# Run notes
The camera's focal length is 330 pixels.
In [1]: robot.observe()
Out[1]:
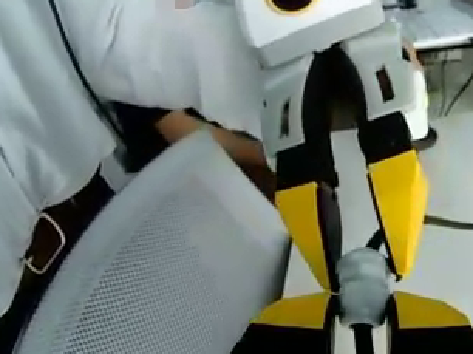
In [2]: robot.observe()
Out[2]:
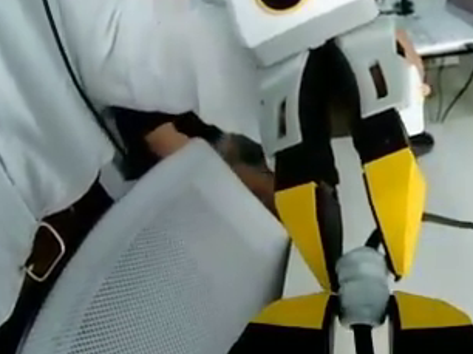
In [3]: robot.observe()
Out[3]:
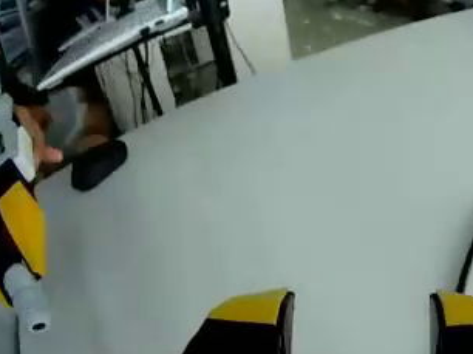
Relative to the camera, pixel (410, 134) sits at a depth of 32.7cm.
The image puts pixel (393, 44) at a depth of 54.2cm.
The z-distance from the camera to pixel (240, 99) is 50.1cm.
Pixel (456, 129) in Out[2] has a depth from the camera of 44.6cm.
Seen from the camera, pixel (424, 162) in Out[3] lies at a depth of 28.8cm.
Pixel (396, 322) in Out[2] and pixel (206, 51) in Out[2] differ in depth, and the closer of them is pixel (396, 322) in Out[2].
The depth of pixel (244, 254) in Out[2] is 35.4cm.
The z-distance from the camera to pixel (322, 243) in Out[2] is 13.4cm.
